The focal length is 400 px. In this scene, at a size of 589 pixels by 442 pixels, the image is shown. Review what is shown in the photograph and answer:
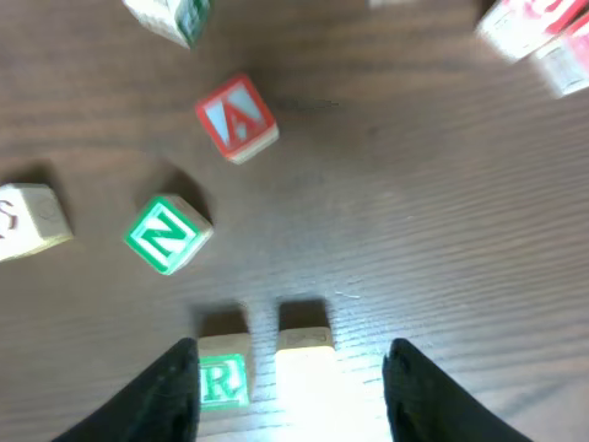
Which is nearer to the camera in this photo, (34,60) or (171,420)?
(171,420)

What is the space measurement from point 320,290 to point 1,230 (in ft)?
0.547

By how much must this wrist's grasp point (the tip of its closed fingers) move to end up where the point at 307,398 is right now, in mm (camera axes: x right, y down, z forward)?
(10, 68, 134)

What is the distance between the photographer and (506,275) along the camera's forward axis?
22.3 centimetres

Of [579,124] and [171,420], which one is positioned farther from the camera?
[579,124]

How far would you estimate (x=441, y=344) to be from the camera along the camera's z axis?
0.743 ft

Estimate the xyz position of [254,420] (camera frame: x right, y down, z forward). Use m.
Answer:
(-0.023, 0.116, 0.231)

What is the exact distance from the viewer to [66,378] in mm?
230

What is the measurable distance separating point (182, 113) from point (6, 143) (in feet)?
0.335

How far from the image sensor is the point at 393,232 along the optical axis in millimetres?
223

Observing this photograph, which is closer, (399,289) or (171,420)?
(171,420)

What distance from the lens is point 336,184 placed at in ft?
0.726

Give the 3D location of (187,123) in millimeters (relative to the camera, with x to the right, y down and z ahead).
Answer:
(-59, -54, 220)

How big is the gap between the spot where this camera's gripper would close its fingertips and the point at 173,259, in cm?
11.6

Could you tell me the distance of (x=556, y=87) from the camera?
216 mm

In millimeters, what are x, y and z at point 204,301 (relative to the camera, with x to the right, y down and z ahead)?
(-51, 46, 227)

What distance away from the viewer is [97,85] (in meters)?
0.218

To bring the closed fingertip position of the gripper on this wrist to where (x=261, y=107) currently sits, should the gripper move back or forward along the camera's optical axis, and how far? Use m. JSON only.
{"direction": "forward", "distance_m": 0.093}

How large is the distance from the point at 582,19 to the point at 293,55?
137 millimetres

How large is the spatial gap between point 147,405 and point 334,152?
174 millimetres

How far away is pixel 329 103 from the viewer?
21.8 cm

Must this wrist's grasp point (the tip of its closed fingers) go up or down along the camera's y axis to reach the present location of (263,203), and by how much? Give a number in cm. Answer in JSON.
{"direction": "up", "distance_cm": 4.4}

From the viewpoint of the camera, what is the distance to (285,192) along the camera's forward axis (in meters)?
0.222

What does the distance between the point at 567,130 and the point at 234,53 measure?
186mm

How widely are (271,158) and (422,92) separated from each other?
9.0 cm
